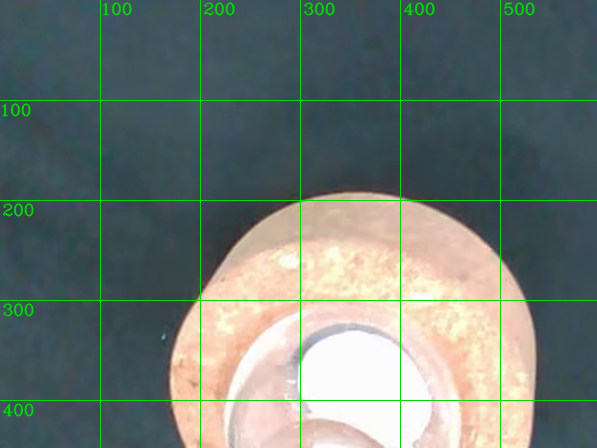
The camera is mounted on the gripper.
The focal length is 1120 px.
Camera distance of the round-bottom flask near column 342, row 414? 224 millimeters.
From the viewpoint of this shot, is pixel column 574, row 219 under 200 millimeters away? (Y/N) N.
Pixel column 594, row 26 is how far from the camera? 225 millimeters.
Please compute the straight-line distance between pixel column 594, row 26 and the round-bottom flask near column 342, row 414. 93 millimeters.
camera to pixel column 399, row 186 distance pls 248 millimeters.
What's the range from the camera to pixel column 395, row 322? 229 millimeters.
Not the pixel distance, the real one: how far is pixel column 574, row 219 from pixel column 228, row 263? 75 millimeters.
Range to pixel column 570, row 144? 235 millimeters.
